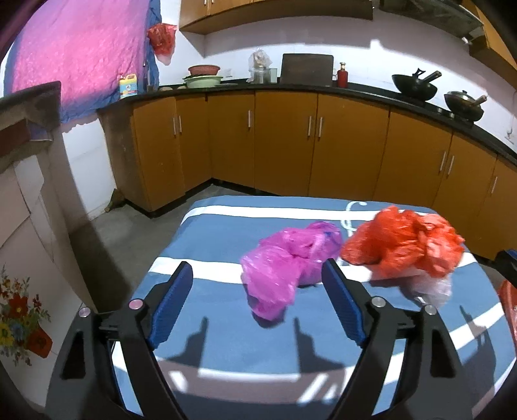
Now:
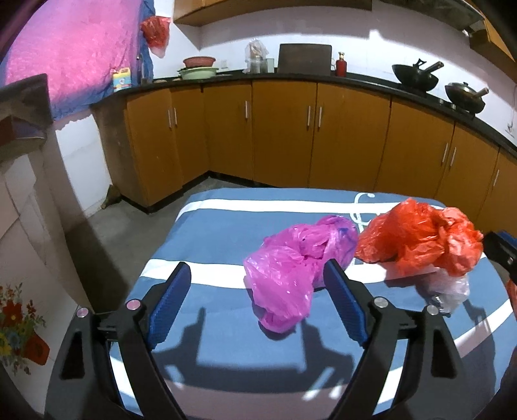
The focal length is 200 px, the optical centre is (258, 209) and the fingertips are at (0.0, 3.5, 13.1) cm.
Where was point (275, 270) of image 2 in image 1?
[267, 266]
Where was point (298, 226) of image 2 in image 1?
[288, 229]
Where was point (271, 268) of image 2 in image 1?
[264, 265]
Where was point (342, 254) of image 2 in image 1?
[327, 255]
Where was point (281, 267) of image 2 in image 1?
[272, 264]
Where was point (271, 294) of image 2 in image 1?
[263, 286]
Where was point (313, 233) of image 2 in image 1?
[300, 235]
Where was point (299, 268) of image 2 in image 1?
[288, 265]
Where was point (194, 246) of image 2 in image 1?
[197, 247]
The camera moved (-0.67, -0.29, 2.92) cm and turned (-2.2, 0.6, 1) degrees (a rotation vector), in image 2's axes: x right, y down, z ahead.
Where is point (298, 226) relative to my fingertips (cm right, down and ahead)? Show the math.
Same point in image 1: (288, 229)
Lens distortion: small
Corrected for the turn = (288, 229) rotated by (2.2, -0.6, -1) degrees = (286, 221)
Shift in x = 286 - 298 = -12 px
Pixels from centre = 286 - 258 = 28 px
Depth = (focal length * move right - pixels from centre * move ahead) / shift = (200 * (-0.67) - 28 * 2.92) / (-12) = (-134 - 81.76) / (-12) = -215.76 / (-12) = 18.0 cm
Right of the camera = (x - centre x) * depth / focal length = (298 - 258) * 18.0 / 200 = 3.6 cm
Down from the camera = (y - centre y) * depth / focal length = (226 - 209) * 18.0 / 200 = 1.5 cm
Offset = (right, down, depth) - fingertips = (3.6, 1.5, 18.0) - (0.0, 3.5, 13.1) = (3.6, -2.0, 4.9) cm
Would closing now pinch that exact spot? no
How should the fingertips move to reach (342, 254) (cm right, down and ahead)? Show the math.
Same point in image 1: (327, 255)
Lens distortion: too large to triangulate
Depth: about 16.8 cm
Right of the camera: about 7.7 cm
Down from the camera: about 4.1 cm
Offset = (right, down, depth) - fingertips = (7.7, 4.1, 16.8) - (0.0, 3.5, 13.1) = (7.7, 0.6, 3.7) cm
Would closing now pinch that exact spot? no
